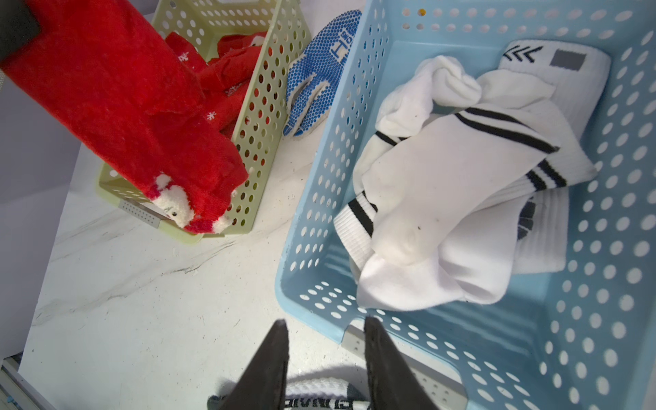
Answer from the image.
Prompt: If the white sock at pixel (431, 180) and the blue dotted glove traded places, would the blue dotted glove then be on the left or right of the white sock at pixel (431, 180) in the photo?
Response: Right.

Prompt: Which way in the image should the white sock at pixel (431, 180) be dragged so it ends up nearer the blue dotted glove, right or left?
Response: Left.

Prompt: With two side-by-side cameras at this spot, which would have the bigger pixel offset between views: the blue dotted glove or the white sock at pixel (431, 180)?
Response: The white sock.

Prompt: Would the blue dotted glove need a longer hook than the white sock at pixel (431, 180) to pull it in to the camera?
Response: Yes.

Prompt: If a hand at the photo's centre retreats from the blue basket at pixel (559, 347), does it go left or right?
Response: Left.

